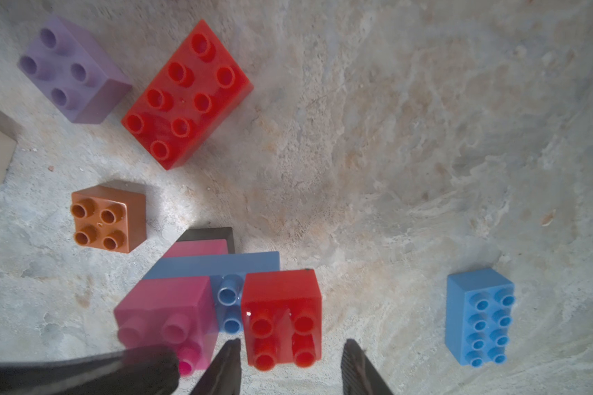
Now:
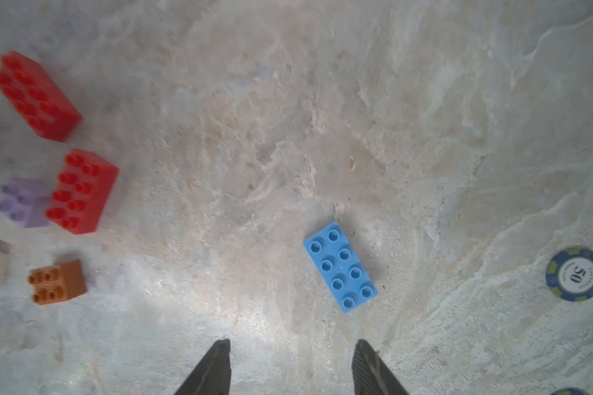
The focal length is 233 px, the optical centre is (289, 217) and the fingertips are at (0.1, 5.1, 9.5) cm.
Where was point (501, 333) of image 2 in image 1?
out of view
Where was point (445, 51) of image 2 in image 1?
out of view
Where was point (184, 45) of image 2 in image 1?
out of view
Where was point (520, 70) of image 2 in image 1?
out of view
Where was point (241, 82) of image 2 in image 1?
[499, 42]
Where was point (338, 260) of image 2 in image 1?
[489, 321]
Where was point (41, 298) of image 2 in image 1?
[89, 239]
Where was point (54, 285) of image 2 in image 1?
[112, 228]
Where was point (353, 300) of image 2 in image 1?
[482, 361]
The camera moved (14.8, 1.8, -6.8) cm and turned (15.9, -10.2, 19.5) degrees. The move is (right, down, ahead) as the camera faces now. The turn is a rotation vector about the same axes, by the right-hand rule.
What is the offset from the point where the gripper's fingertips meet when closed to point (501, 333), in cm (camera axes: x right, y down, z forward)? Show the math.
In image 1: out of view, so can't triangulate
Depth by eye ≈ 19.5 cm
Right of the camera ≈ 17.8 cm
Down from the camera ≈ 9.0 cm
Offset = (right, down, depth) - fingertips = (17.8, 9.0, 19.5) - (0.1, 5.1, 9.5) = (17.7, 3.9, 10.0) cm
Between the fingers? no
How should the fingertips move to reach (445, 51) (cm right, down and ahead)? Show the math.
In image 1: out of view, so can't triangulate
Depth by eye ≈ 18.4 cm
Right of the camera ≈ 12.4 cm
Down from the camera ≈ -12.3 cm
Offset = (right, down, depth) - fingertips = (12.4, -12.3, 18.4) - (0.1, 5.1, 9.5) = (12.3, -17.4, 8.9) cm
Between the fingers? no
